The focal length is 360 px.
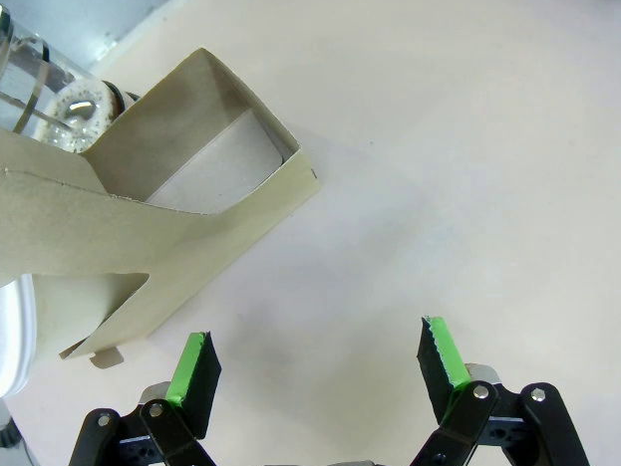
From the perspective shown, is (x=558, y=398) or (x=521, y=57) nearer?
(x=558, y=398)

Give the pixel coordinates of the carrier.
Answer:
(192, 219)

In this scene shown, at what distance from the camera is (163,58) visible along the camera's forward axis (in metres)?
0.28

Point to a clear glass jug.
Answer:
(37, 79)

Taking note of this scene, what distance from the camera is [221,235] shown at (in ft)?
0.64

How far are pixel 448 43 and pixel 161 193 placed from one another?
25.4cm

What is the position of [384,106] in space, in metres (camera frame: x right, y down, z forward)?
(0.053, -0.092, 0.247)

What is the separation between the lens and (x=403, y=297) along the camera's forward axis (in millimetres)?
233

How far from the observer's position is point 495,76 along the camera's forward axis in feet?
0.78

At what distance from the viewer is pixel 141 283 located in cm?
18.5

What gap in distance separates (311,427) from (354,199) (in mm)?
165

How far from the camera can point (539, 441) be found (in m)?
0.07

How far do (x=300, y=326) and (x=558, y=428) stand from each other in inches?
7.33

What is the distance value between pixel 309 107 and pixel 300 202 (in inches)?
2.87

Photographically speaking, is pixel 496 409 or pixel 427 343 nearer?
pixel 496 409

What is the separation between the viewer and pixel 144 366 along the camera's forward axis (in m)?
0.26

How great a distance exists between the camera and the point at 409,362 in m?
0.23

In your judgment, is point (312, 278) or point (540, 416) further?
point (312, 278)

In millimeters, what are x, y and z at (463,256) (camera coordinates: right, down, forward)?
(103, 16, 229)
